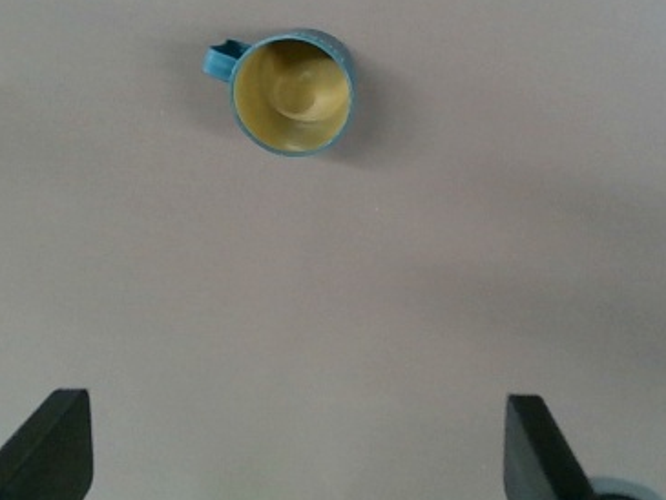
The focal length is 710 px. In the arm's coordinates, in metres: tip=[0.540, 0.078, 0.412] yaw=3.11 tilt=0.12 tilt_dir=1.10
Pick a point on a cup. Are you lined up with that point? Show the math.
Cup: at (292, 81)
Where the gripper would land: (359, 110)
Offset right in the image ≈ -0.052 m
Offset up in the image ≈ 0.024 m
Image right, in the arm's axes = (cos(yaw), sin(yaw)) = (cos(3.11), sin(3.11)) = (-1.000, 0.032)
Image up, in the arm's axes = (-sin(yaw), cos(yaw)) = (-0.032, -1.000)
Move = offset right × image right + offset up × image up = -0.052 × (-1.000, 0.032) + 0.024 × (-0.032, -1.000) = (0.051, -0.026) m
New position = tip + move = (0.540, 0.078) + (0.051, -0.026) = (0.591, 0.052) m
Distance to move = √(0.051² + (-0.026)²) = 0.057 m
Lined up (within 0.02 m)? 0.057 ≥ 0.02, so no
